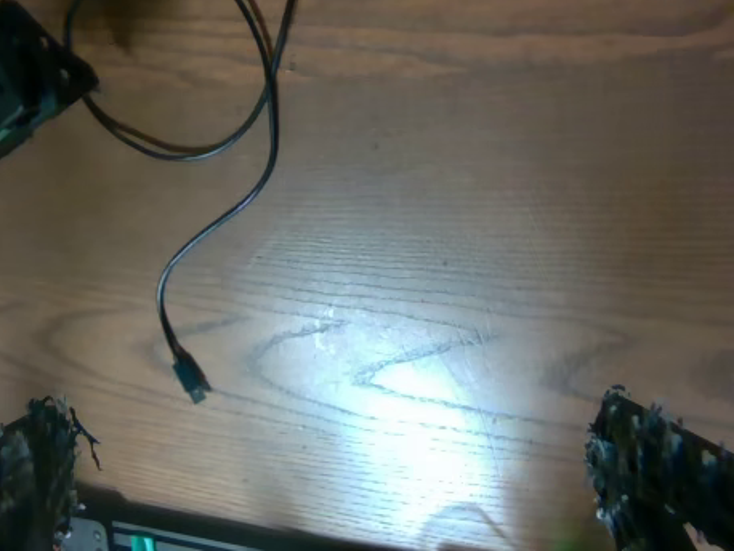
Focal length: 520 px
<question>left or right of the gripper, the black plug?</question>
<answer>Left</answer>
<question>What is the projected distance from the fingertips to the black plug along the approach direction? In inches, please.</question>
<answer>About 11.5 inches</answer>
